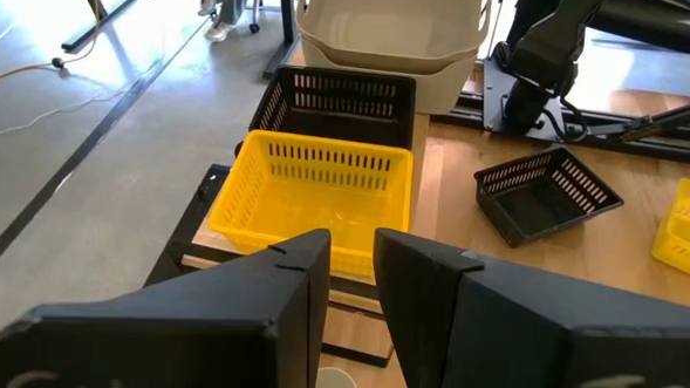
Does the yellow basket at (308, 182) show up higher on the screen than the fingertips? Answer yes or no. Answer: Yes.
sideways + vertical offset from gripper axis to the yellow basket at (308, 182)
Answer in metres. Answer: The sideways and vertical offset from the gripper's axis to the yellow basket at (308, 182) is 0.021 m to the left and 0.080 m down.
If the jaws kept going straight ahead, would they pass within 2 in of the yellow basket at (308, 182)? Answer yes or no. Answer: no
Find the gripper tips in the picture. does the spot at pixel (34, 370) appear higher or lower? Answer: In the picture, the spot at pixel (34, 370) appears lower than the gripper tips.
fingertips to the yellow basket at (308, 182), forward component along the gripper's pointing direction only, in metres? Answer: In the gripper's forward direction, the gap from the tips to the yellow basket at (308, 182) measures 0.273 m.
